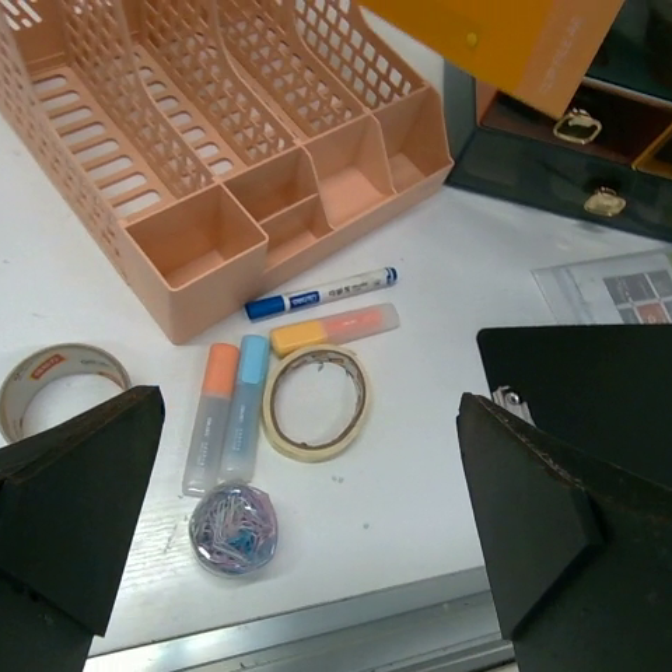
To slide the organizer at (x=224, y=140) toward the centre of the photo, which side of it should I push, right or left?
left
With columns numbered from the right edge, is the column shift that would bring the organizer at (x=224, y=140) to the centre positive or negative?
negative
